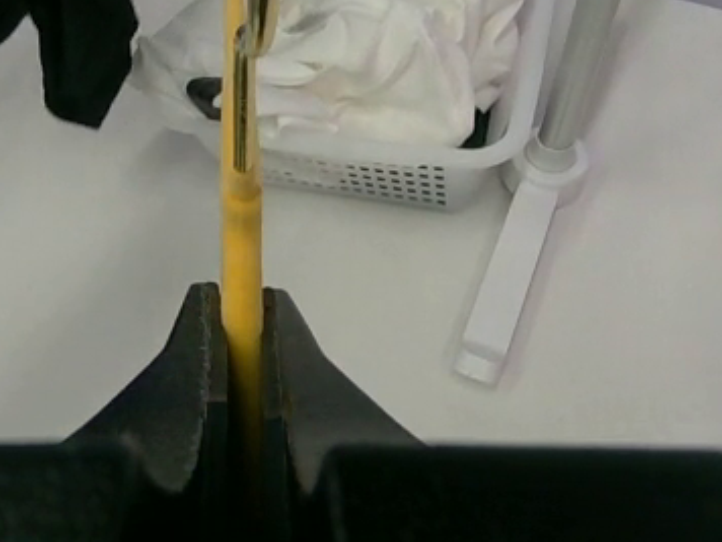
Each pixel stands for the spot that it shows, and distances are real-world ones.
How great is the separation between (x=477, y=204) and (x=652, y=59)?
211mm

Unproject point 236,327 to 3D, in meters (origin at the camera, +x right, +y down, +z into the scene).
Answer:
(-0.019, 0.008, 0.117)

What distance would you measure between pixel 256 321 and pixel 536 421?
42.5 cm

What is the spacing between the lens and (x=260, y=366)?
0.105m

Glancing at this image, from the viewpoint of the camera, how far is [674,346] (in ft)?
1.774

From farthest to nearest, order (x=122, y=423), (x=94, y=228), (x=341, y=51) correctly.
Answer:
(x=94, y=228), (x=341, y=51), (x=122, y=423)

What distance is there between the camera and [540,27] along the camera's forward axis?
568 mm

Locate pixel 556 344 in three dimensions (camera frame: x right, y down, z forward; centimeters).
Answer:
(12.6, 4.7, 54.5)

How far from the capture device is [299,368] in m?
0.103

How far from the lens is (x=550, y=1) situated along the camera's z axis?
0.583m

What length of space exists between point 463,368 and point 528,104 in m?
0.175

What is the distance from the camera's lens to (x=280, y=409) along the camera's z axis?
9.0 centimetres

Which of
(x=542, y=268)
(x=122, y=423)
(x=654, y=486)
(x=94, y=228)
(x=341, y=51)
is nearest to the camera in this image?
(x=654, y=486)

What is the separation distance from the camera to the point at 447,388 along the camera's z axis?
0.532m

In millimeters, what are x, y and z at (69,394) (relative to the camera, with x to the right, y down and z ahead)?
(-204, 87, 544)

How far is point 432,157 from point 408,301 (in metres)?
0.112

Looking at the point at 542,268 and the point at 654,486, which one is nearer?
the point at 654,486

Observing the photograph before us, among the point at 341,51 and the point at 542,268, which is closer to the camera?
the point at 341,51

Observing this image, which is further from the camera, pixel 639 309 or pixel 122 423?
pixel 639 309

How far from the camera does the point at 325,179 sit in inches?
23.31

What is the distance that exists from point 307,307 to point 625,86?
12.73 inches

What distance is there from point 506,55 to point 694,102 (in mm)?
175

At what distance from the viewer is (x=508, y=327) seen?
53.1 centimetres
